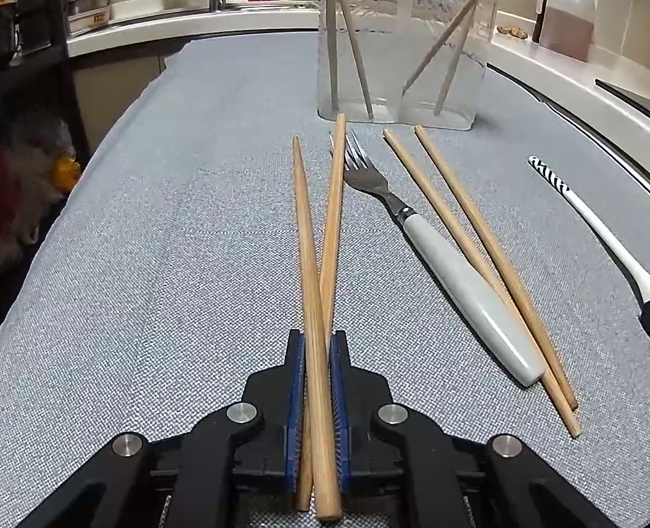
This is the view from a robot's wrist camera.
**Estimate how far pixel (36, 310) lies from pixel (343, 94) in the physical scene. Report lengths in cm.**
26.5

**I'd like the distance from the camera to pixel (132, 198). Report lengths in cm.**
19.7

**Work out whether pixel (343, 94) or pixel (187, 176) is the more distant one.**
pixel (343, 94)

